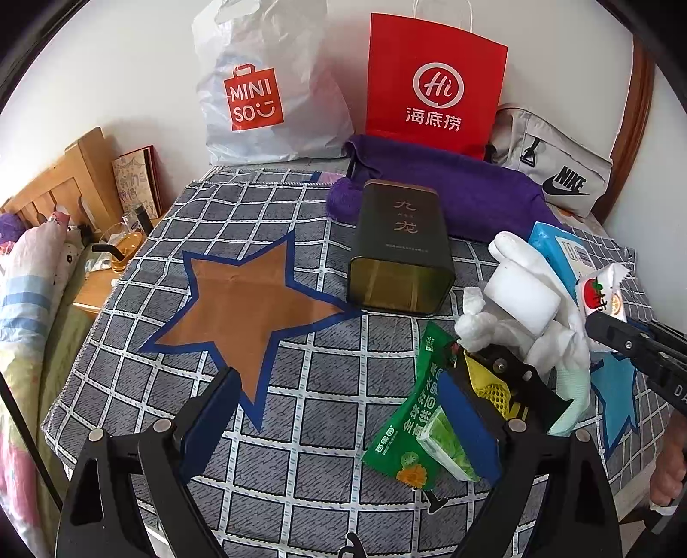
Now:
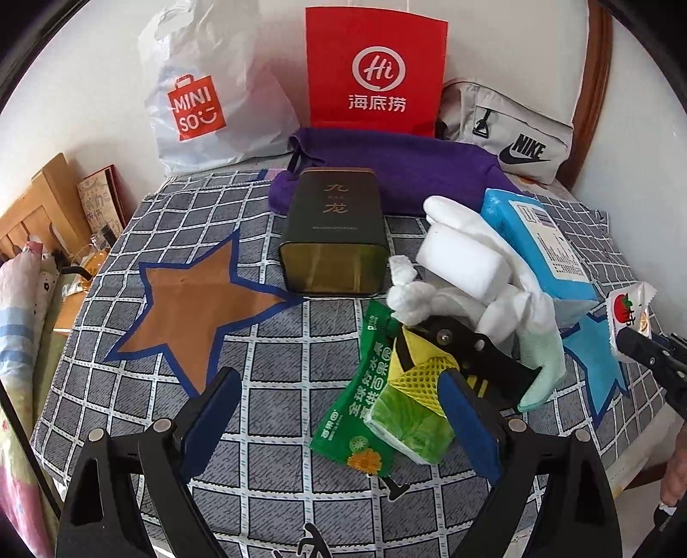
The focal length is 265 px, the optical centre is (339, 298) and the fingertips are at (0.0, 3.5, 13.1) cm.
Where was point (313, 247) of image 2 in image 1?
[376, 262]
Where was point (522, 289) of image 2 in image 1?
[567, 328]
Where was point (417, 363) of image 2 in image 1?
[476, 388]
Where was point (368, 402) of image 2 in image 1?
[420, 419]
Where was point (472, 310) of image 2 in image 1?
[524, 342]
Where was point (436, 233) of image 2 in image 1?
[506, 269]
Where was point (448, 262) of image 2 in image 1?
[514, 298]
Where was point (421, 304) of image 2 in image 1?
[486, 334]
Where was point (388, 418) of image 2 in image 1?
[444, 437]
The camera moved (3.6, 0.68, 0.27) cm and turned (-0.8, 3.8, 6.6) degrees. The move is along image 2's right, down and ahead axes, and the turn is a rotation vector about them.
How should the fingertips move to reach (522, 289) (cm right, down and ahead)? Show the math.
Same point in image 1: (567, 328)
Lens distortion: too large to triangulate
Depth ≈ 13.6 cm
Right of the camera ≈ 11.4 cm
Down from the camera ≈ -0.5 cm
Offset = (right, down, depth) - fingertips = (11.4, -0.5, 13.6) - (0.0, 3.5, 13.1) = (11.4, -4.0, 0.5) cm
Between the fingers? no
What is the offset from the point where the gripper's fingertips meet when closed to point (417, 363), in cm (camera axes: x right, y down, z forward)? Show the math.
Same point in image 1: (476, 388)
Lens distortion: too large to triangulate
Depth ≈ 14.6 cm
Right of the camera ≈ 4.5 cm
Down from the camera ≈ 3.8 cm
Offset = (right, down, depth) - fingertips = (4.5, 3.8, 14.6) - (0.0, 3.5, 13.1) = (4.5, 0.3, 1.5) cm
Between the fingers? maybe
